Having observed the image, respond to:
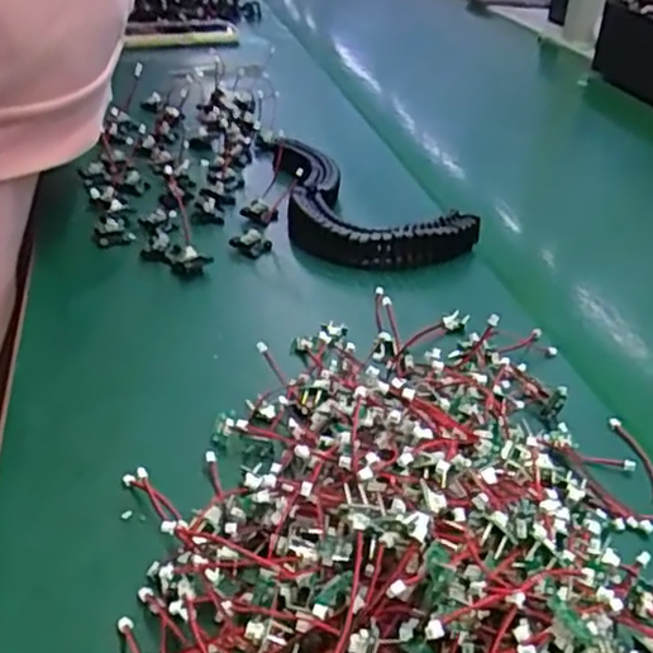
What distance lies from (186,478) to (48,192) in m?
0.33

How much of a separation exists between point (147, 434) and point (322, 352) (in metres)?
0.10

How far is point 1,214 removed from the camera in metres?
0.48

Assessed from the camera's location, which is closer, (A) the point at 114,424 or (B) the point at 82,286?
(A) the point at 114,424

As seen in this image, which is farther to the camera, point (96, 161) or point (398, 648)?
point (96, 161)

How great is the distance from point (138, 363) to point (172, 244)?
107mm

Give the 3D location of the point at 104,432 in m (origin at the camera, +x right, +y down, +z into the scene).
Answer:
(-0.112, 0.053, 0.390)

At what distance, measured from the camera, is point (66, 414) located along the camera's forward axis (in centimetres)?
40.0

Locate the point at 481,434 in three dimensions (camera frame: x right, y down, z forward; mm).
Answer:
(63, 44, 318)

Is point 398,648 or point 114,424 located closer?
point 398,648

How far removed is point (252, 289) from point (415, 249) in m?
0.11

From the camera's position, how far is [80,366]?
17.32 inches

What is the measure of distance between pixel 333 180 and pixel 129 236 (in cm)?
15.8

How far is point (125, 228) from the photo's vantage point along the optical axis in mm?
550

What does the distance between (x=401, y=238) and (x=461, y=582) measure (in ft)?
0.94

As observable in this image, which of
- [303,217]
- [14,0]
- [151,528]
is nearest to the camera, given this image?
[151,528]

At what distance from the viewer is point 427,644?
246mm

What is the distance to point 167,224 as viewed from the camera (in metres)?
0.54

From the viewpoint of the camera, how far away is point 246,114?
0.73 meters

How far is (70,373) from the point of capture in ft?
1.42

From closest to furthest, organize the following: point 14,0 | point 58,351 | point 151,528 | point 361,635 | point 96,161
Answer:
point 361,635 < point 151,528 < point 14,0 < point 58,351 < point 96,161

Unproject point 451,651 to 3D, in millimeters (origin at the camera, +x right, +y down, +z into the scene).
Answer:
(39, 101, 245)

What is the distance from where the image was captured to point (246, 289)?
504 millimetres
